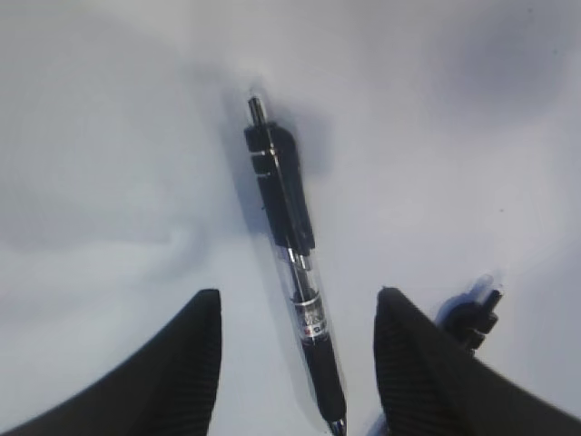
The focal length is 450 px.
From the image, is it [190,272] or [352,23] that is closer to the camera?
[352,23]

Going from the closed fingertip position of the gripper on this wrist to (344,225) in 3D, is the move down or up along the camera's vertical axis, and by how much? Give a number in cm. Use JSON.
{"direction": "up", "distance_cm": 2.3}

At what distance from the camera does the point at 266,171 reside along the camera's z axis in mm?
149

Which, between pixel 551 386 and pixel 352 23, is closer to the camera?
pixel 352 23

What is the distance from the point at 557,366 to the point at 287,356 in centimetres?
12.1

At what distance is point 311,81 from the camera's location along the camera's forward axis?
149 mm

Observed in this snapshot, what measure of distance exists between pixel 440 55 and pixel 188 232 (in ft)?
0.349

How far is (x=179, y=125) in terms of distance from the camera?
0.149 meters

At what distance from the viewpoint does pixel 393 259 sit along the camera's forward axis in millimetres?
173

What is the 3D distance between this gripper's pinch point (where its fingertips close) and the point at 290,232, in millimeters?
41

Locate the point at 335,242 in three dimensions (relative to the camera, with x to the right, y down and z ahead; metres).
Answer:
(0.017, 0.015, 0.169)

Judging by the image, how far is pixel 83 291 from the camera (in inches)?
6.43

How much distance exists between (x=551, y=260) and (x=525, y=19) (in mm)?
93

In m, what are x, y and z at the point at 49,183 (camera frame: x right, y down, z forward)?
(-0.081, -0.006, 0.150)

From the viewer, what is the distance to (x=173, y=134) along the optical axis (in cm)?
15.0

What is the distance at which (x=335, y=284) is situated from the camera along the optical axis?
174 millimetres

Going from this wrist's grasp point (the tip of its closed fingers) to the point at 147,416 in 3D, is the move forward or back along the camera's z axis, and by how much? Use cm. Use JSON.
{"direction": "back", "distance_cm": 5.5}

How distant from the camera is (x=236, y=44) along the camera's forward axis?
0.143 meters

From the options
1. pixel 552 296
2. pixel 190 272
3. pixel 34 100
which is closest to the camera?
pixel 34 100

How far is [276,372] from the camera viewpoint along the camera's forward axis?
18.4 cm

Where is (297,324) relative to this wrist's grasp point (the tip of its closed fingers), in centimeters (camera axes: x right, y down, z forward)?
(0.0, 1.5, 5.0)

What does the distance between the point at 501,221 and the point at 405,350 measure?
101 millimetres

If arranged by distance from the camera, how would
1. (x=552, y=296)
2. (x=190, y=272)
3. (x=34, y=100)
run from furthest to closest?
(x=552, y=296) > (x=190, y=272) > (x=34, y=100)

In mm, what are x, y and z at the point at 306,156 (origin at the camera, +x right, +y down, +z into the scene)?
(5, -16, 157)

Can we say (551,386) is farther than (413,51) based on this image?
Yes

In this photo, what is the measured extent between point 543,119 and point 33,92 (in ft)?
0.566

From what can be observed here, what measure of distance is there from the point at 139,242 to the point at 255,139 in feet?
0.185
